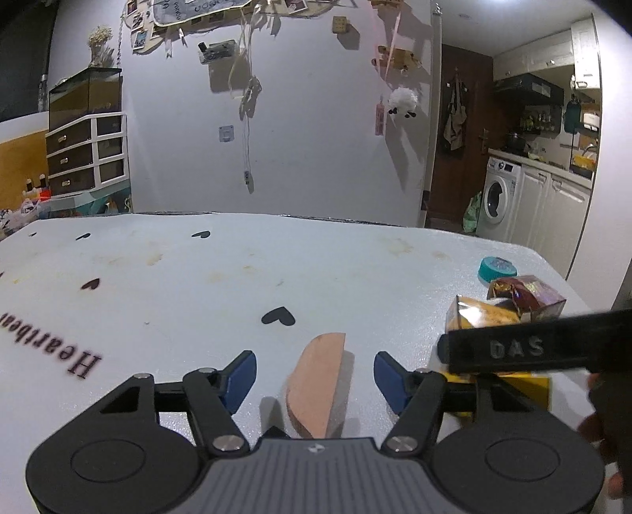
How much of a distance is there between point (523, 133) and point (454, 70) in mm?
976

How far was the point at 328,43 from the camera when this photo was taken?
26.88 inches

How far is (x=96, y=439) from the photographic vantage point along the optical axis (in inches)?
1.93

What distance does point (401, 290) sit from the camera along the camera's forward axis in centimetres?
28.3

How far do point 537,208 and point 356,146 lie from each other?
1646mm

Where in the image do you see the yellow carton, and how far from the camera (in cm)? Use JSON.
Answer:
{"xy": [474, 312], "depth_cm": 18.5}

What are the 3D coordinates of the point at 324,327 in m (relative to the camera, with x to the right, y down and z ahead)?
(0.007, 0.030, 0.233)

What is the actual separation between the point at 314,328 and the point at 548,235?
203.3cm

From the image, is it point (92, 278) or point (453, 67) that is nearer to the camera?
point (92, 278)

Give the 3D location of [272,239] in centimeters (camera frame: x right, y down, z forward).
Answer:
(-5.7, -6.5, 38.2)

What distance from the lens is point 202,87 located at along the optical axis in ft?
2.62

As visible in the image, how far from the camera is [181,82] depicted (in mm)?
789

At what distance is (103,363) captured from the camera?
0.590 feet

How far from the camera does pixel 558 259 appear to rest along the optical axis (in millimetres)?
1384

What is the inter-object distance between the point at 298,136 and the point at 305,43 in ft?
1.08

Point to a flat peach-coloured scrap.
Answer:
(318, 379)

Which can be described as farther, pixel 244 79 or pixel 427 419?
pixel 244 79

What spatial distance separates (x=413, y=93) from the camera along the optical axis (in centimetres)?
69.9

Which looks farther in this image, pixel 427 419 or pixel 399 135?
pixel 399 135

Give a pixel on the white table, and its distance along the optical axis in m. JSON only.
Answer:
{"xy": [276, 269], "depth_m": 0.314}
